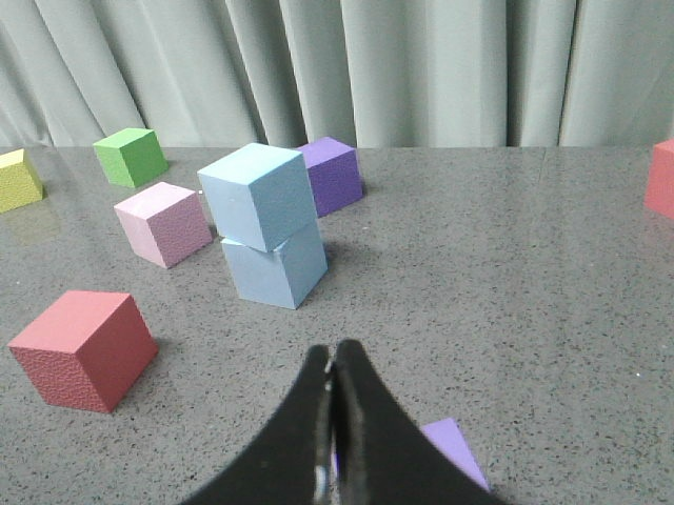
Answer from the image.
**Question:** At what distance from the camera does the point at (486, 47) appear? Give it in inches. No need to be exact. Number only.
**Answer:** 23

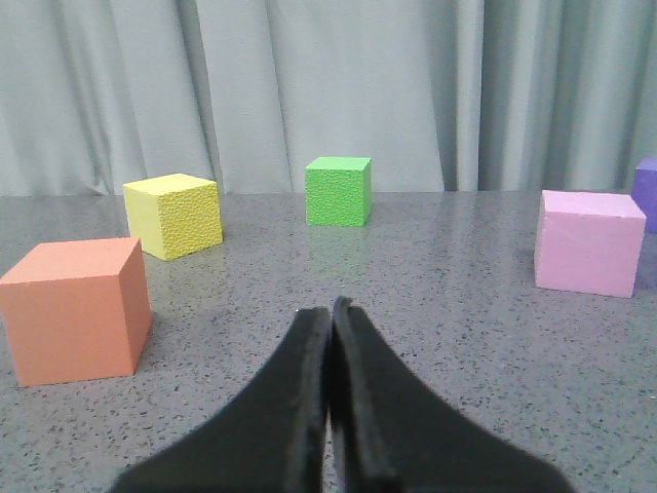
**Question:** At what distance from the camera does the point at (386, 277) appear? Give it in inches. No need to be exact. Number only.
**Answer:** 16

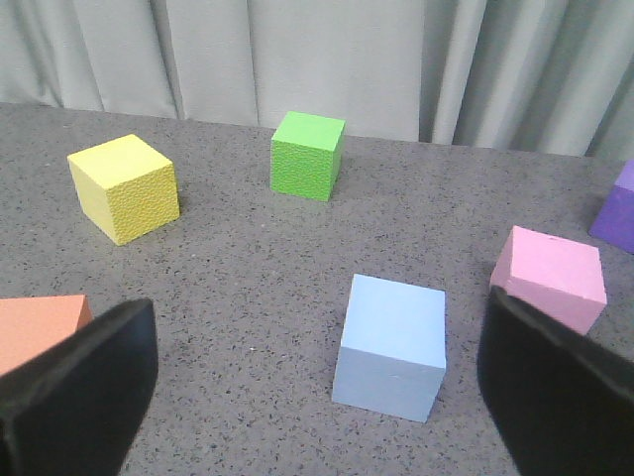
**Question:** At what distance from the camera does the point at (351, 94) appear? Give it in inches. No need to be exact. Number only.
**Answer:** 22

